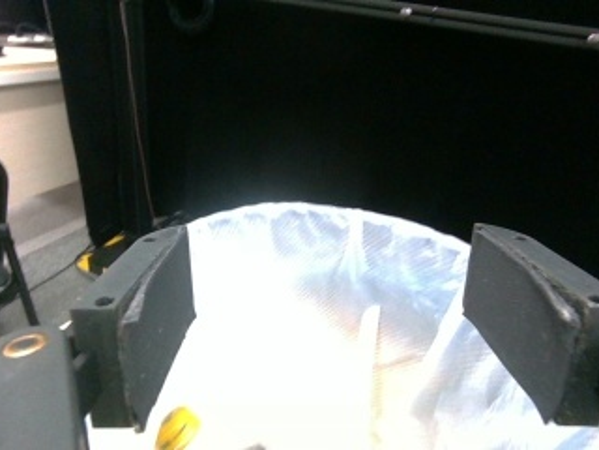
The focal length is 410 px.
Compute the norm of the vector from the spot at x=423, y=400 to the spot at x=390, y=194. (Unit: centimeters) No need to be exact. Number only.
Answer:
105
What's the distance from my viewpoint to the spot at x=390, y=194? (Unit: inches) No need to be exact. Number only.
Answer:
51
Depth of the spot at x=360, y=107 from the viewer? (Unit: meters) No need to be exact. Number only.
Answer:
1.24
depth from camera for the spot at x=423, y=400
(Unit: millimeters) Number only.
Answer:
297
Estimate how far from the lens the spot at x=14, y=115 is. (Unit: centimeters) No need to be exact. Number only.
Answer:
146
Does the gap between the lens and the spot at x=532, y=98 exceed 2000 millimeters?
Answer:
No.
